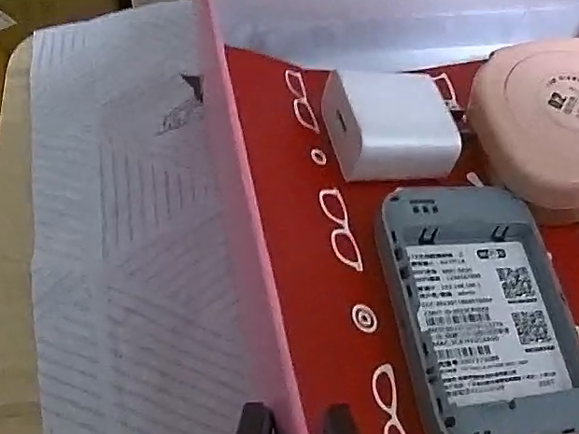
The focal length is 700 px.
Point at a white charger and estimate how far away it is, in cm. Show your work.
Location: (391, 124)
Endpoints: (325, 126), (456, 126)
Size in pixels = 456 - 325 = 131 px
True size: about 4.9 cm
Depth = focal length * true size / size in pixels = 700 * 4.9 / 131 = 26.2 cm
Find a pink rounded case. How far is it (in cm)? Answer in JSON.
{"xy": [571, 129], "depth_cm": 25.1}
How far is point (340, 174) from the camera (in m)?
0.258
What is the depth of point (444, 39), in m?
0.302
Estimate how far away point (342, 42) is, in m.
0.293
